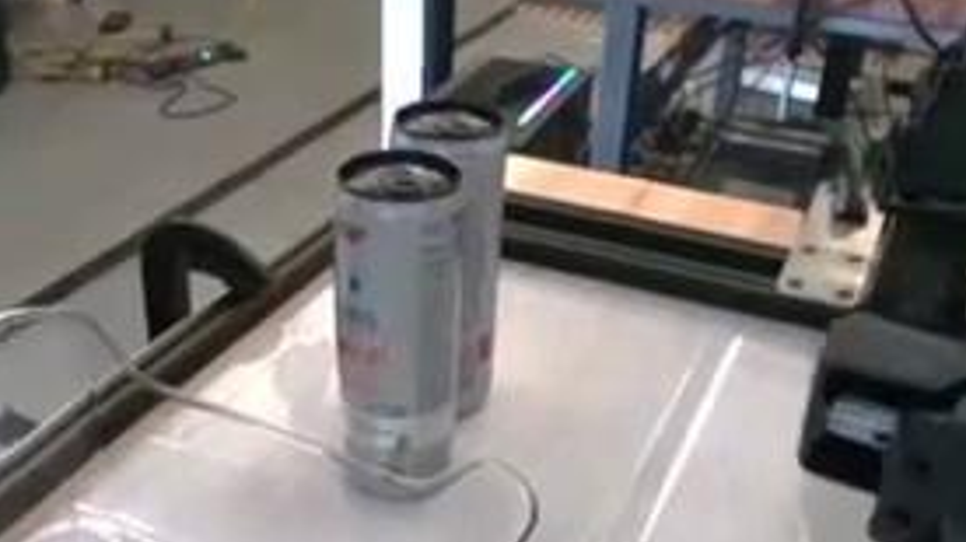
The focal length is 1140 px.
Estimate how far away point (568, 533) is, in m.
0.53
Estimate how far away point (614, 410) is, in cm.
61.1
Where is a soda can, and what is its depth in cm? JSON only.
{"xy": [400, 218], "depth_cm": 46.6}
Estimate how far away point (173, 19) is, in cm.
444.3
